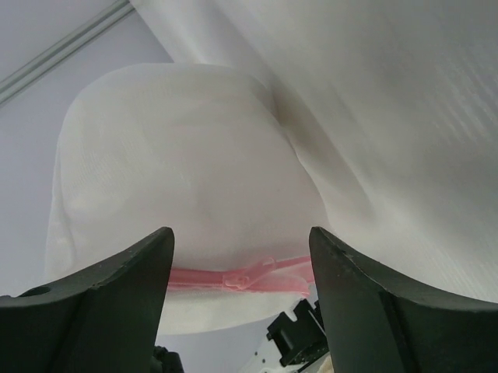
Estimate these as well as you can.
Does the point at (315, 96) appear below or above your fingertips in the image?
In the image, the point at (315, 96) is above the fingertips.
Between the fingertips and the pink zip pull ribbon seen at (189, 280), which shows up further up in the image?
The fingertips are further up in the image.
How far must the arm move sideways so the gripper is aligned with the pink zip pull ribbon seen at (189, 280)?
Estimate: 26 mm to the left.
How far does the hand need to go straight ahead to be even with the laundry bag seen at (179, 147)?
Looks like 47 mm.
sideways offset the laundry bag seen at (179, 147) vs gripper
35 mm to the left to line up with the laundry bag seen at (179, 147).
